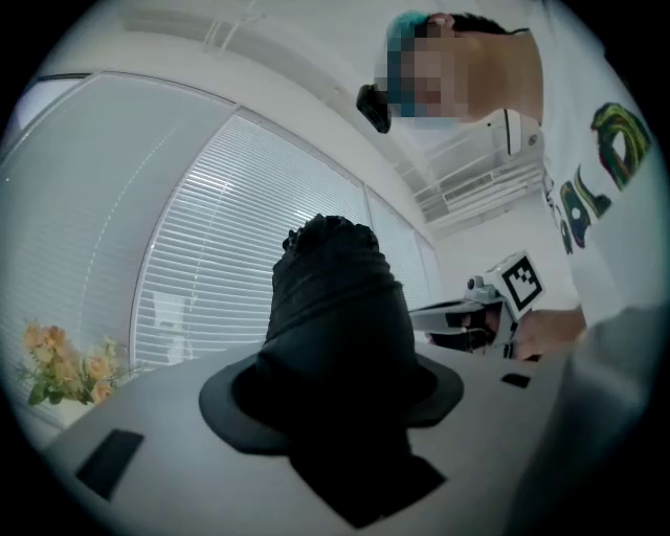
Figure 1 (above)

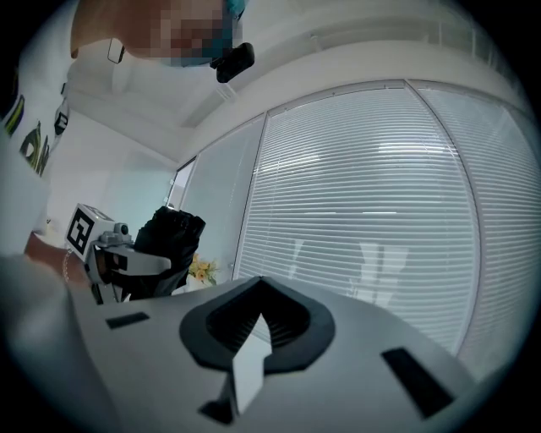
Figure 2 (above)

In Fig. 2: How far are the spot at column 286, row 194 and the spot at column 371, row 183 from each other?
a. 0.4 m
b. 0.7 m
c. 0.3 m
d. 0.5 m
a.
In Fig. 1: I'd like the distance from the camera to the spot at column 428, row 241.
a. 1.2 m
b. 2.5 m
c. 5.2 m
b.
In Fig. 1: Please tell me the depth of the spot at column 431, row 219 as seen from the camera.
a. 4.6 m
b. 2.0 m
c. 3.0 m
c.
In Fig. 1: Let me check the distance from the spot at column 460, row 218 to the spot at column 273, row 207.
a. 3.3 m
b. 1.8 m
a.
